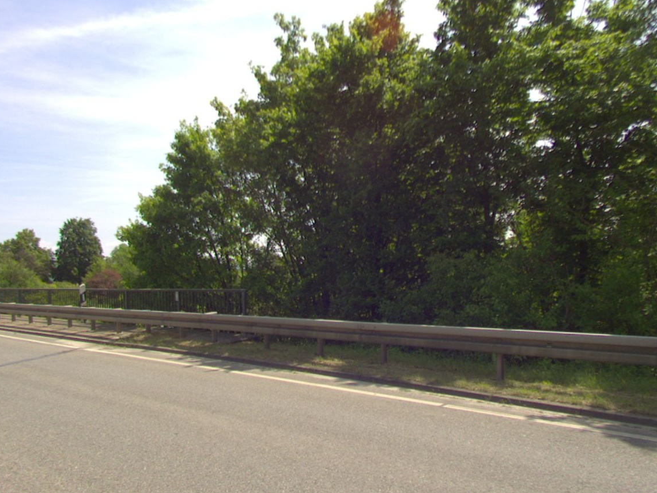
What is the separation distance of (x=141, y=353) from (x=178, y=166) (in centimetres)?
711

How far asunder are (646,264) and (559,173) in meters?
2.57

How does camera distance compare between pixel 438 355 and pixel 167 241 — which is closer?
pixel 438 355

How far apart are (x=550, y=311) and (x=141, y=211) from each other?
44.6 feet

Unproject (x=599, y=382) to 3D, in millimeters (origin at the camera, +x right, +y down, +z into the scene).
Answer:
(3852, 1884, 8260)

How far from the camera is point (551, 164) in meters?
12.2

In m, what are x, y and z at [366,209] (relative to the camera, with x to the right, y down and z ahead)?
(0.85, -0.81, 13.13)

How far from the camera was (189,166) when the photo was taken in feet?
58.2

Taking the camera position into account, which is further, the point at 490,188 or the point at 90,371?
the point at 490,188

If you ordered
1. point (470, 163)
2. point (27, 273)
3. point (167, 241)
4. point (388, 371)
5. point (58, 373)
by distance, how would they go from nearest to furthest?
point (388, 371) → point (58, 373) → point (470, 163) → point (167, 241) → point (27, 273)

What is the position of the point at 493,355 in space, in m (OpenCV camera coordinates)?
(2.14, 1.37, 7.48)

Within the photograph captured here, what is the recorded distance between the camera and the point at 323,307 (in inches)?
700

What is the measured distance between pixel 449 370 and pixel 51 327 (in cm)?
1113

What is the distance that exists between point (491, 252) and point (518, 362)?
4.98m

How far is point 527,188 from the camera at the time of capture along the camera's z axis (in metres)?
11.4

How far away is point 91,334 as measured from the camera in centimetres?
1692

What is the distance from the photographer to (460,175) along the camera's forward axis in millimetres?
12003

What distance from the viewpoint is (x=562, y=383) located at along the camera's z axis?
869 centimetres

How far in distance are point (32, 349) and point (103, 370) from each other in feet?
17.8

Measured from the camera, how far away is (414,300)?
13389 millimetres

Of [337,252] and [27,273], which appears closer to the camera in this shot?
[337,252]

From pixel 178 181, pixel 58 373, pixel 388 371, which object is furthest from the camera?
pixel 178 181

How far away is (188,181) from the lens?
690 inches
